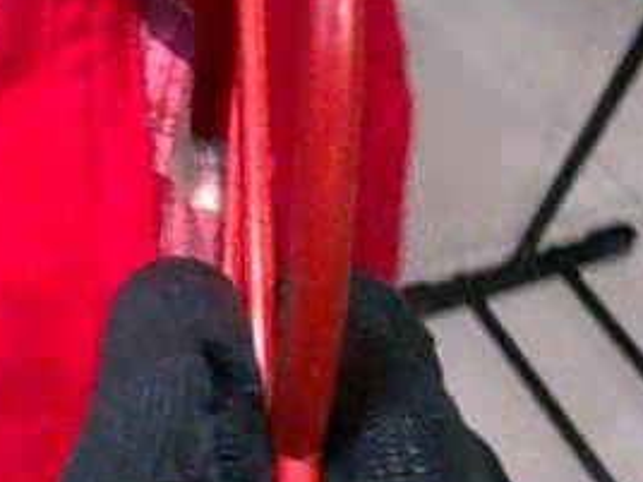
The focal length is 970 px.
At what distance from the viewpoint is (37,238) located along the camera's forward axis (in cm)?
12.6

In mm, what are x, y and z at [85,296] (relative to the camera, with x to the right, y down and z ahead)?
(-32, 7, 127)

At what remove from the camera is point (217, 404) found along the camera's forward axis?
0.07 m

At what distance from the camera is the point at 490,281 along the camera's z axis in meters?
1.12

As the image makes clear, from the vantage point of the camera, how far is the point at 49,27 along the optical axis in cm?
13.3

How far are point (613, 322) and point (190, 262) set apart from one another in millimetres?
1083

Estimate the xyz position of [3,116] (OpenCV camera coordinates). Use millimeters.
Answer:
(-44, -17, 129)

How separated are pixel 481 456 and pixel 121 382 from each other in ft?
0.09

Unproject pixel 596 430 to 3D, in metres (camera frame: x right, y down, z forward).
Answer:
(0.275, 0.193, 1.033)

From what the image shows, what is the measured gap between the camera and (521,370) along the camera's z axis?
1.05 metres

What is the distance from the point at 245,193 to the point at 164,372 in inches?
1.81

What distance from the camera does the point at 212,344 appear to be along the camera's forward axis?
0.07 meters

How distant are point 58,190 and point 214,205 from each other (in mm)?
22

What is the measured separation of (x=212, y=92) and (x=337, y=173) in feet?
0.25

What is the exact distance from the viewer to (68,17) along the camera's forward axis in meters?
0.13

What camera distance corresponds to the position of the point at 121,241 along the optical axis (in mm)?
128

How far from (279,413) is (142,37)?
0.08m

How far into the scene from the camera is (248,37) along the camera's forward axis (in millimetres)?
123
